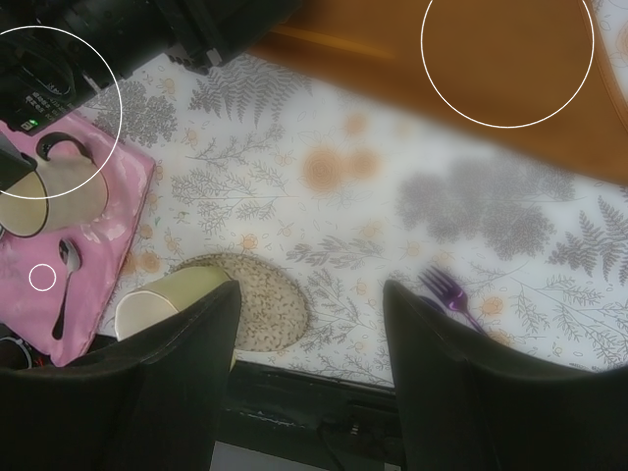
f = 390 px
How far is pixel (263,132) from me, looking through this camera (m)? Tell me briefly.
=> I'd estimate 0.400 m.
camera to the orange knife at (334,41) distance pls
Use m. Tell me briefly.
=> It's roughly 0.354 m from the lens.
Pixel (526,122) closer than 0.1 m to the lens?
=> no
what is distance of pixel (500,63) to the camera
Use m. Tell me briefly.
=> I'd estimate 0.322 m.
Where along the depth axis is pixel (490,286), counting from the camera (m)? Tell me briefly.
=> Pixel (490,286) sits about 0.371 m away.
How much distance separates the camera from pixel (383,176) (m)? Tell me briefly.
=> 0.376 m.
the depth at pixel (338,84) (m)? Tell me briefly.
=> Estimated at 0.364 m.
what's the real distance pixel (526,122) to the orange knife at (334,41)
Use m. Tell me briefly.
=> Best guess: 0.184 m.
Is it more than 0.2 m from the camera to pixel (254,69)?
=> yes
